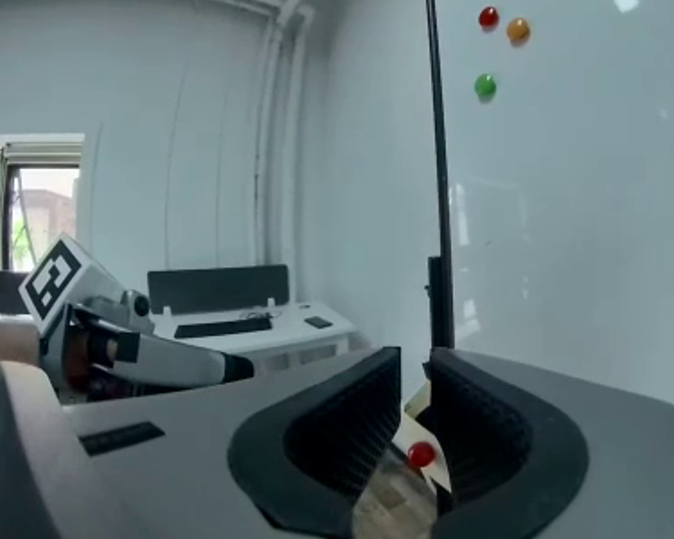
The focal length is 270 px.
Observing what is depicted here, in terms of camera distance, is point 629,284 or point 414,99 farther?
point 414,99

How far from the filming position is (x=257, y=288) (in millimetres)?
1688

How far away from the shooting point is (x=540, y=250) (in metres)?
0.225

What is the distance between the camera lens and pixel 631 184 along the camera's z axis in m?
0.127

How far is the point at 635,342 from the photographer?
14.3 centimetres

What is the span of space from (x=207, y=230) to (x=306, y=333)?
87.5 centimetres

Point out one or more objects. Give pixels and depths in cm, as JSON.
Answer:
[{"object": "red knob", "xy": [419, 455], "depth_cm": 28.7}]

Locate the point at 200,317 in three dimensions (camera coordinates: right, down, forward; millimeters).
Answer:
(-748, 270, 1525)

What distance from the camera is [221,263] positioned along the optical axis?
1695 mm

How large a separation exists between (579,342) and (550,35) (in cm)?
33.0

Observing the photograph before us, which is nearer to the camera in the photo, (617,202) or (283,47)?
(617,202)

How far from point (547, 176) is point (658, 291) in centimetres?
15.2

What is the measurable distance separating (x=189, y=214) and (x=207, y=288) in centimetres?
43.7

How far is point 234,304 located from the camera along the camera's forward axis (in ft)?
5.374

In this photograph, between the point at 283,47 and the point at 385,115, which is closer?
the point at 385,115

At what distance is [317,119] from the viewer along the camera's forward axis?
5.717 feet

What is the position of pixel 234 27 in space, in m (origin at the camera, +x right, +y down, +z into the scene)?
(-0.830, -1.558, 1.454)

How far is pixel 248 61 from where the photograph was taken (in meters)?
1.538
